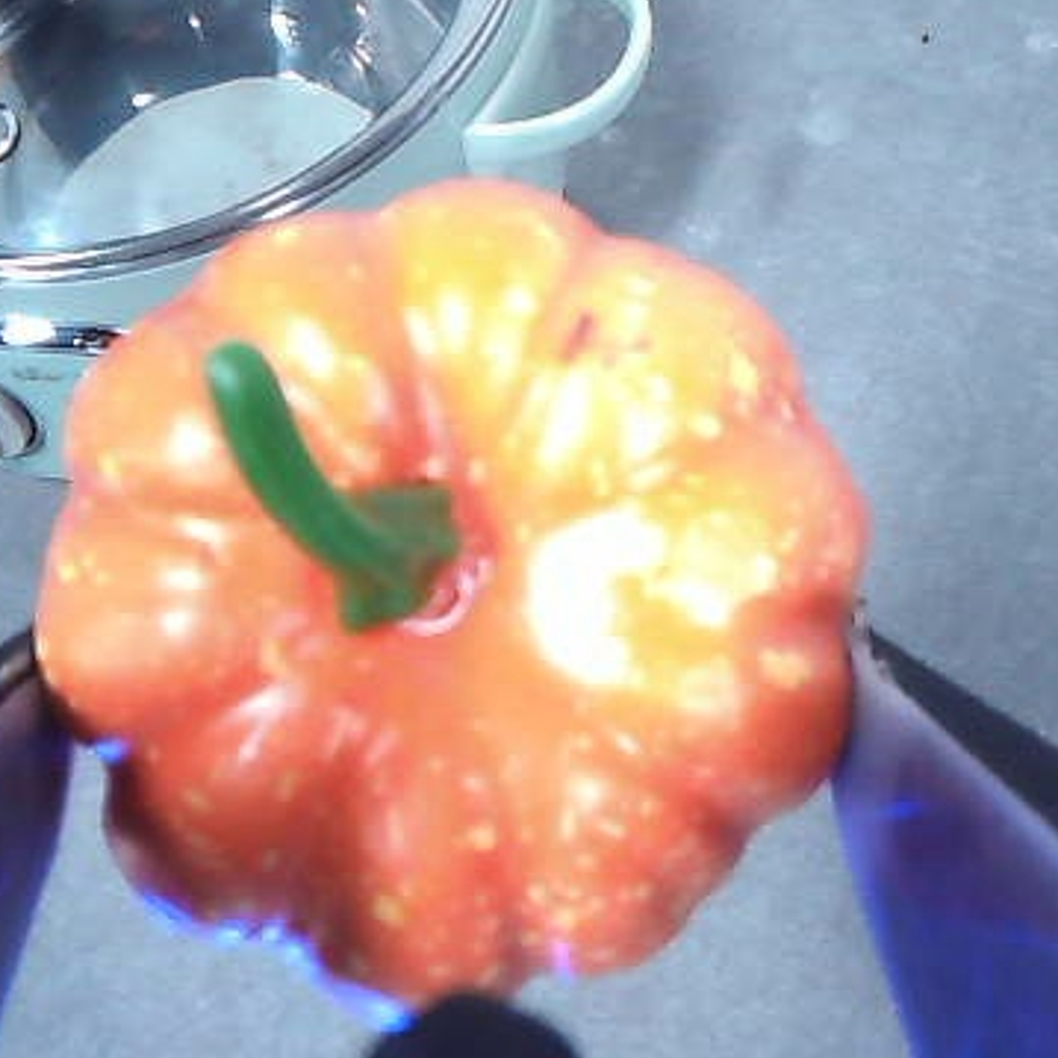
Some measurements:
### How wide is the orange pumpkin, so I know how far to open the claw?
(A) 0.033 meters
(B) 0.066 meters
B

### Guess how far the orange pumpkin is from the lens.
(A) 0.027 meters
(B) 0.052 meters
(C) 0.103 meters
C

